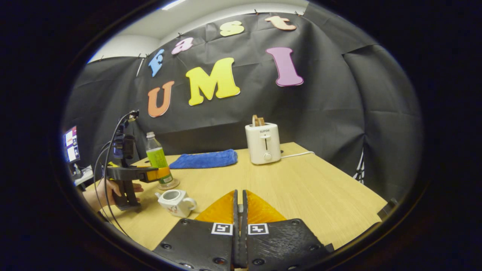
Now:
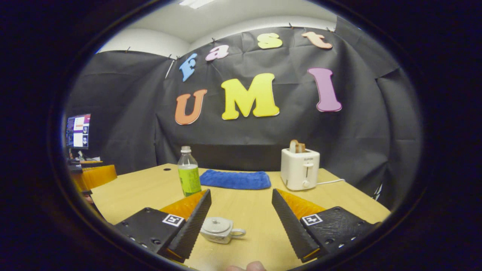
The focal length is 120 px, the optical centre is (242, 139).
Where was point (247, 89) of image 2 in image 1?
[209, 74]
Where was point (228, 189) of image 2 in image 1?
[197, 169]
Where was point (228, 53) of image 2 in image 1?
[192, 44]
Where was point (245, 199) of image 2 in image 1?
[211, 175]
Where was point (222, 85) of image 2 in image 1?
[186, 74]
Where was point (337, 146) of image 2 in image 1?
[304, 119]
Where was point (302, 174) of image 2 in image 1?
[262, 147]
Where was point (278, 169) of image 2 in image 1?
[246, 146]
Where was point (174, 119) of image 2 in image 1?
[147, 113]
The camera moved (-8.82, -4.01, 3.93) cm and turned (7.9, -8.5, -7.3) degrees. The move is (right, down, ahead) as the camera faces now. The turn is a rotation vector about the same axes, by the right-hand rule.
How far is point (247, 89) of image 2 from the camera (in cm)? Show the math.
Match in image 1: (209, 74)
Lens distortion: too large to triangulate
Depth ~ 70.2 cm
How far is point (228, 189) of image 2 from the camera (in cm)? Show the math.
Match in image 1: (197, 169)
Lens distortion: too large to triangulate
Depth ~ 45.7 cm
